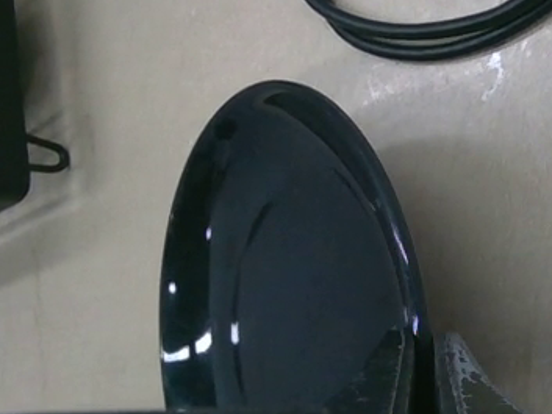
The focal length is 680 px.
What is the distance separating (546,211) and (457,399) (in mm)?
117

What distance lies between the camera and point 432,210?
0.223m

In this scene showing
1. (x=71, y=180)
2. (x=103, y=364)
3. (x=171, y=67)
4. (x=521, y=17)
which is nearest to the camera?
(x=521, y=17)

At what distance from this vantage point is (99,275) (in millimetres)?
355

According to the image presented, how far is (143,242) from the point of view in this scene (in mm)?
332

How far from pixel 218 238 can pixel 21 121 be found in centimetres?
18.2

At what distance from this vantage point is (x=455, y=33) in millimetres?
210

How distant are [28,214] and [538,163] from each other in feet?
0.959

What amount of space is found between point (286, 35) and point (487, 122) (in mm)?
97

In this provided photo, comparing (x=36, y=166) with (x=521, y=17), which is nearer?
(x=521, y=17)

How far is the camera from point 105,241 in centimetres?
35.2

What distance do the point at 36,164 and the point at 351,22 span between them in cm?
22.1

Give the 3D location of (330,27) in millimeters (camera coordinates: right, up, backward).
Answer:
(20, 66, -250)

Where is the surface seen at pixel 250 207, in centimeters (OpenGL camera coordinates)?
(-0.6, 0.0, -21.0)

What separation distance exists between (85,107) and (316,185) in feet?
0.700

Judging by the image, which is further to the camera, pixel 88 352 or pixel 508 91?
pixel 88 352

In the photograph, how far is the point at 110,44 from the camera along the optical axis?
35.4cm

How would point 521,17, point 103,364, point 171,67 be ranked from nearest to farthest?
point 521,17, point 171,67, point 103,364

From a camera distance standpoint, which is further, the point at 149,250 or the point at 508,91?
the point at 149,250

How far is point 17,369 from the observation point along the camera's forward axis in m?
0.406

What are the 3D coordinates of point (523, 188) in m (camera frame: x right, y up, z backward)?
(0.076, 0.006, -0.199)

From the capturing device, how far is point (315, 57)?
26.1cm

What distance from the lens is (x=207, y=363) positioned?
0.229 metres
